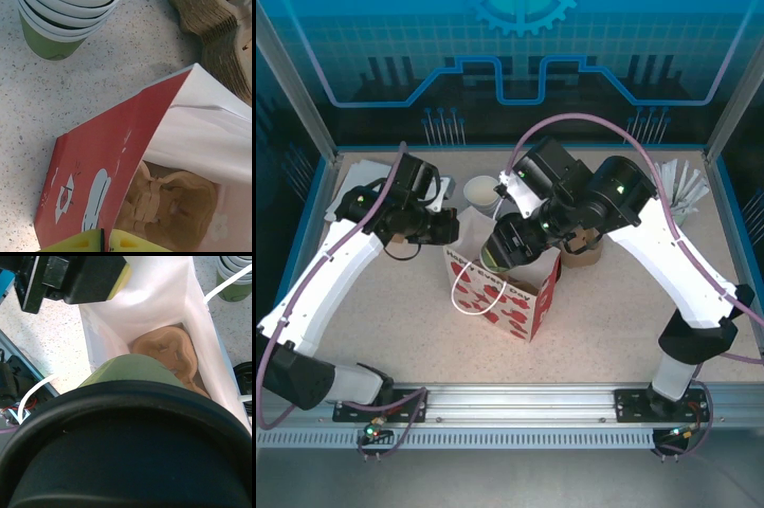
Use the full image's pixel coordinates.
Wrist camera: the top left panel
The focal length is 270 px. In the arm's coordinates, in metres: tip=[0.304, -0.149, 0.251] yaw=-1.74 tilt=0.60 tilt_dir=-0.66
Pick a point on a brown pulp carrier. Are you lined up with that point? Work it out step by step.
Brown pulp carrier: at (172, 208)
Where the gripper would land if lowered vertically: (44, 184)
Error right in the image: about 0.147 m
Error up in the image: about -0.028 m
Image right, in the arm's axes = (cos(yaw), sin(yaw)) = (cos(-1.74), sin(-1.74)) = (-0.168, -0.986)
Image up, in the arm's axes = (-sin(yaw), cos(yaw)) = (0.986, -0.168)
Move = error right * image right + error up * image up = 0.147 * (-0.168, -0.986) + (-0.028) * (0.986, -0.168) = (-0.052, -0.140) m
New position = tip + move = (0.304, -0.149) + (-0.052, -0.140) = (0.252, -0.289) m
Length of the move = sqrt((-0.052)^2 + (-0.140)^2) = 0.149 m
Lined up (within 0.02 m)? 0.149 >= 0.02, so no
